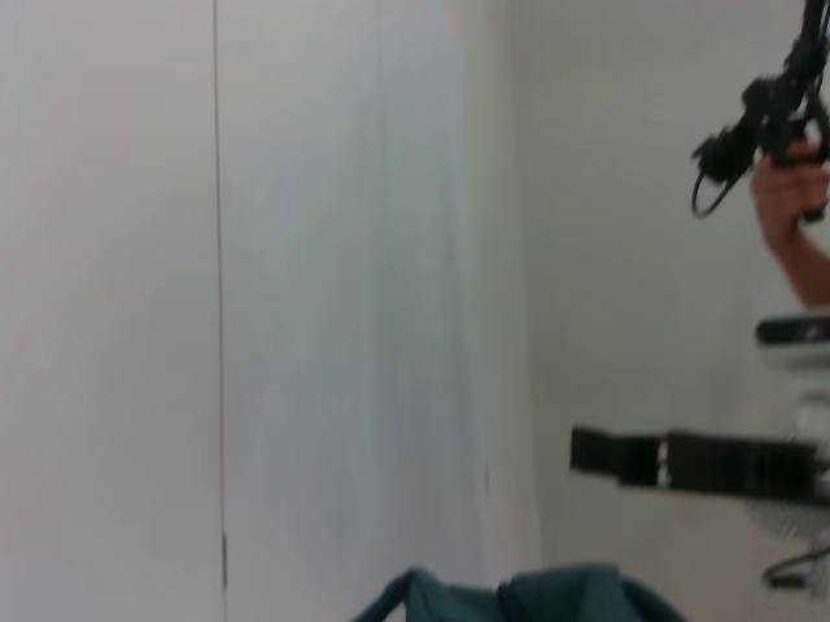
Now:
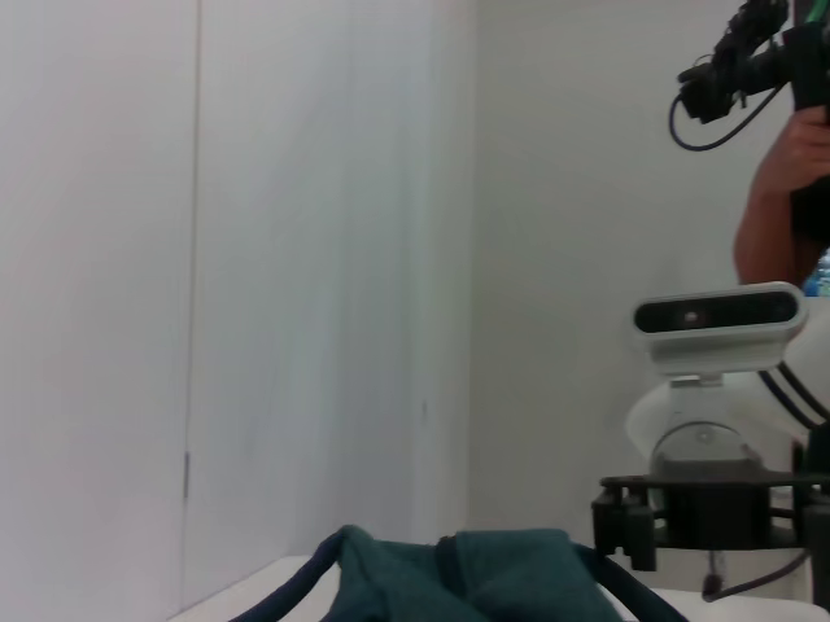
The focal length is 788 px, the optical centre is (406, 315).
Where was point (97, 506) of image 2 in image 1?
[120, 598]
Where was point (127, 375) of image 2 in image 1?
[151, 452]
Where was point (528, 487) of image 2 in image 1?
[606, 561]
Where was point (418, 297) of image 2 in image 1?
[470, 360]
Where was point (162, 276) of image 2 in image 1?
[187, 345]
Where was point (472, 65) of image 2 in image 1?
[512, 125]
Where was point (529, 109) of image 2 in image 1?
[574, 164]
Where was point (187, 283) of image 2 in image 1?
[215, 351]
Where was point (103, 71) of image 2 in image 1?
[115, 137]
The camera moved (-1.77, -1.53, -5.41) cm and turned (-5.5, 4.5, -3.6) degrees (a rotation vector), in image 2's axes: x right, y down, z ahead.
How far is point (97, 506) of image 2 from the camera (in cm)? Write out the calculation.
In image 1: (120, 598)
Lens distortion: small
Corrected for the turn = (120, 598) rotated by (5.5, -4.5, 3.6) degrees = (42, 503)
Disparity in x = 42 - 97 = -55 px
Pixels from centre = 42 - 406 = -364 px
Depth = (focal length · move right - pixels from centre · move ahead) / disparity = (788 · (-1.77) - (-364) · (-5.41)) / (-55) = (-1394.76 - 1969.24) / (-55) = -3364 / (-55) = 61.2 cm
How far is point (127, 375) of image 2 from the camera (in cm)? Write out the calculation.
In image 1: (151, 452)
Lens distortion: small
Corrected for the turn = (151, 452) rotated by (5.5, -4.5, 3.6) degrees = (78, 360)
Disparity in x = 78 - 127 = -49 px
Pixels from centre = 78 - 406 = -328 px
Depth = (focal length · move right - pixels from centre · move ahead) / disparity = (788 · (-1.77) - (-328) · (-5.41)) / (-49) = (-1394.76 - 1774.48) / (-49) = -3169.24 / (-49) = 64.7 cm
